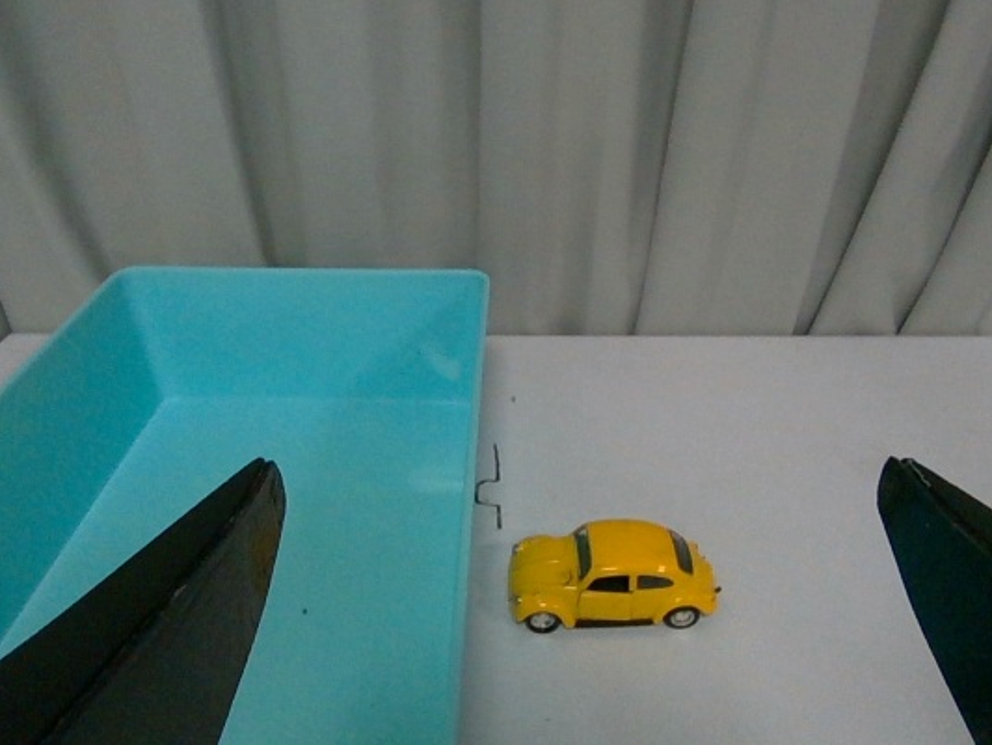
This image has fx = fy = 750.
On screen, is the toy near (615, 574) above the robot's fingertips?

No.

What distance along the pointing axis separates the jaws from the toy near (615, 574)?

~168 millimeters.

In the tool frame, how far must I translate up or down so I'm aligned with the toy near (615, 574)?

219 millimeters down.

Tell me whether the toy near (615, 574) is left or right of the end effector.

Right.

